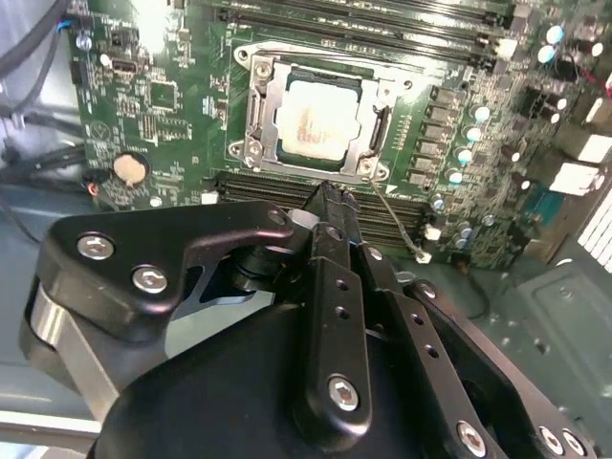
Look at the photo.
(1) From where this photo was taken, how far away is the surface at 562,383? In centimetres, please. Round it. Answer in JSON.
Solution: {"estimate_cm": 18}
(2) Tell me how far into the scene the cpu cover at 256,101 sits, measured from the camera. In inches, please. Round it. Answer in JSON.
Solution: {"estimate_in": 8}
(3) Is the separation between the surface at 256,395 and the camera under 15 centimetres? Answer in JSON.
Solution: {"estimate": true}
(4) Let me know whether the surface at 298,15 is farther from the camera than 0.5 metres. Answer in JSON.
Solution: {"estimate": false}
